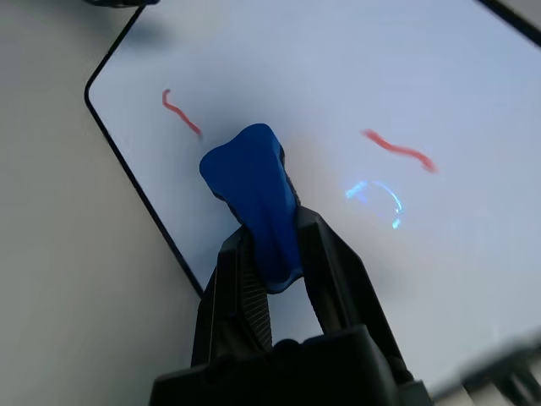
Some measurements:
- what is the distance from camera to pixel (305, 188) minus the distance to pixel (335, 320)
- Along the optical axis, pixel (305, 188) lies beyond pixel (335, 320) by 10.7 cm.
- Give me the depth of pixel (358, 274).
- Pixel (358, 274) lies at roughly 9.2 cm from the camera.
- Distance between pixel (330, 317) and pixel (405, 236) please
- A straight line from pixel (330, 317) to pixel (405, 236) would be 10.1 cm long.
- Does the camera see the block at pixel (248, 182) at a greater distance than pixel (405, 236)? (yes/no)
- no
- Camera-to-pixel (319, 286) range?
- Measured from the camera, pixel (319, 286) is 9.1 cm away.
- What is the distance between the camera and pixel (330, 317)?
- From the lens, pixel (330, 317) is about 8.6 cm away.
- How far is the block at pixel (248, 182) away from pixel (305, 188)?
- The estimated distance from pixel (305, 188) to the block at pixel (248, 182) is 6.5 cm.
